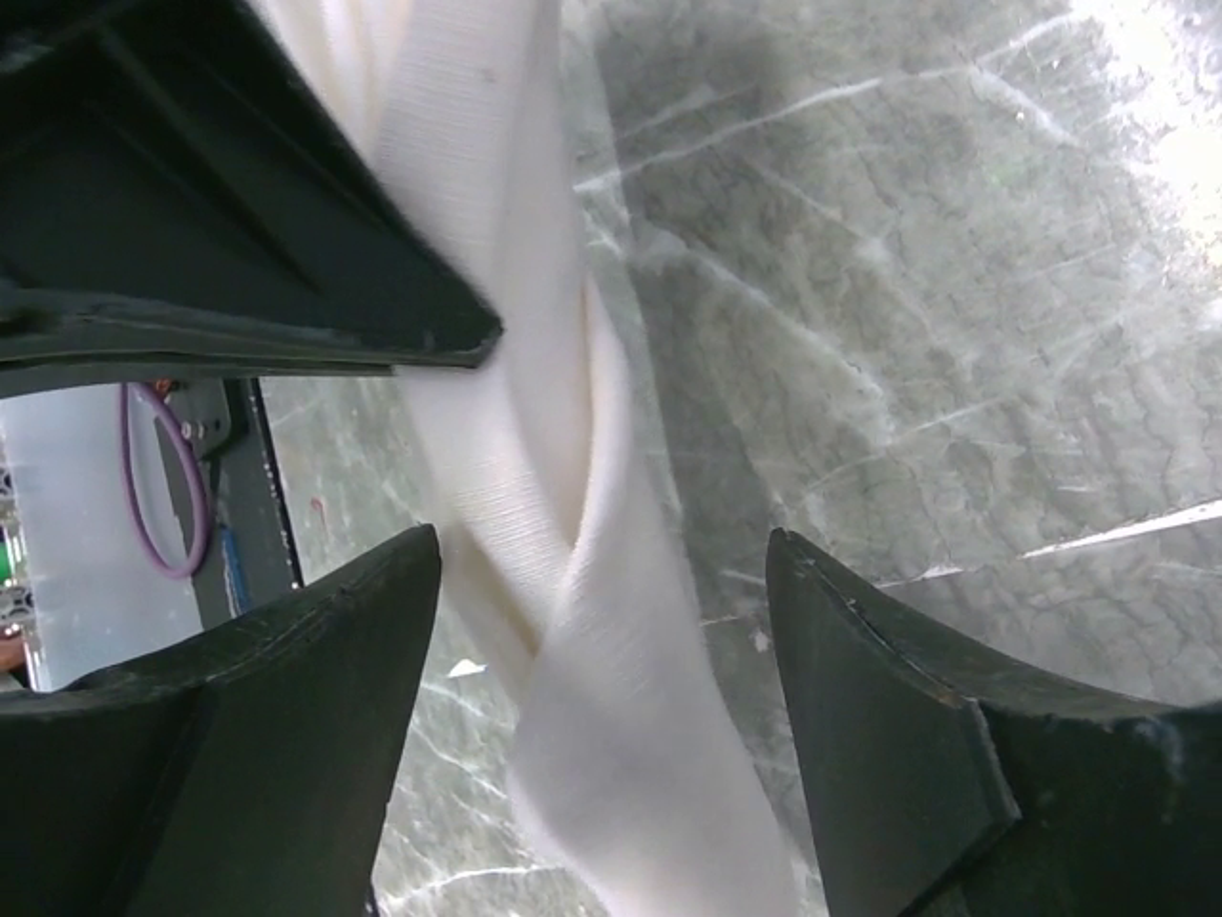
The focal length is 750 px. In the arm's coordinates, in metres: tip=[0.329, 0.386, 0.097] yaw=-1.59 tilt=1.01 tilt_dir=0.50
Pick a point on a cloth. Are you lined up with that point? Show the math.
Cloth: at (634, 784)
Going straight down, the gripper lands at: (598, 547)
Error right in the image ≈ 0.009 m
Error up in the image ≈ -0.046 m
Image right, in the arm's axes = (cos(yaw), sin(yaw)) = (cos(-1.59), sin(-1.59)) = (-0.019, -1.000)
Image up, in the arm's axes = (-sin(yaw), cos(yaw)) = (1.000, -0.019)
Move = error right × image right + error up × image up = 0.009 × (-0.019, -1.000) + (-0.046) × (1.000, -0.019) = (-0.046, -0.008) m
Target = tip + move = (0.329, 0.386) + (-0.046, -0.008) = (0.283, 0.378) m
Length of the move = √((-0.046)² + (-0.008)²) = 0.047 m
Lined up (within 0.02 m)? 0.047 ≥ 0.02, so no
